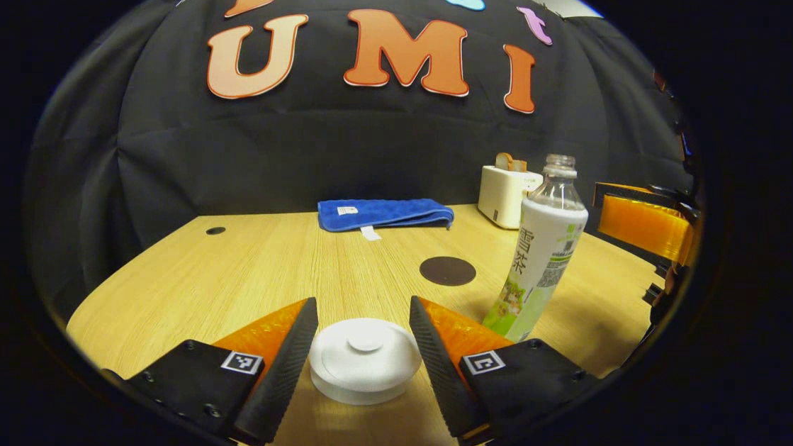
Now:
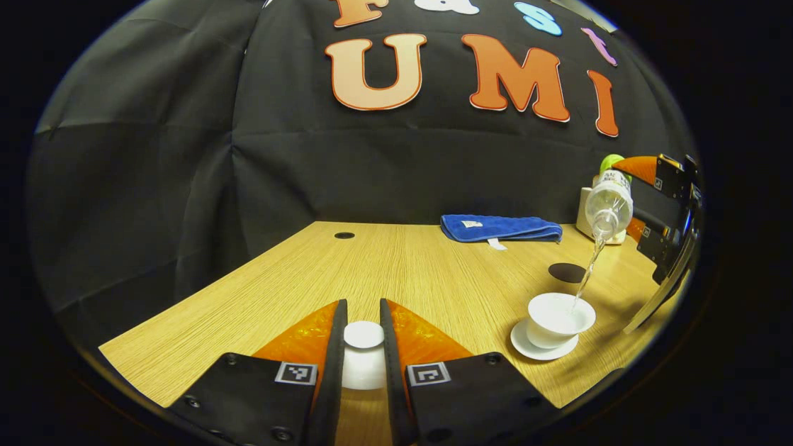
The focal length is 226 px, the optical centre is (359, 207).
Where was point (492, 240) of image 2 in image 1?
[366, 229]
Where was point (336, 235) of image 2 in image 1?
[208, 230]
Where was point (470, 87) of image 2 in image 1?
[348, 64]
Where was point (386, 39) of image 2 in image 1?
[267, 23]
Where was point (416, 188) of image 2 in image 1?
[286, 177]
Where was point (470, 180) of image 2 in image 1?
[344, 164]
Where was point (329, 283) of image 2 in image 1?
[176, 285]
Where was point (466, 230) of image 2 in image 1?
[338, 218]
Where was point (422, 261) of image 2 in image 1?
[274, 257]
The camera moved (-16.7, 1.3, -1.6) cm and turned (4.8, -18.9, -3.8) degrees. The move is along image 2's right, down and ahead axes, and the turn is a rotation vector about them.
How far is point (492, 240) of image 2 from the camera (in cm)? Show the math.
Match in image 1: (366, 229)
Lens distortion: too large to triangulate
Estimated depth ~ 52.6 cm
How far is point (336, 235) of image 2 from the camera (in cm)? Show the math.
Match in image 1: (208, 230)
Lens distortion: too large to triangulate
Estimated depth ~ 64.2 cm
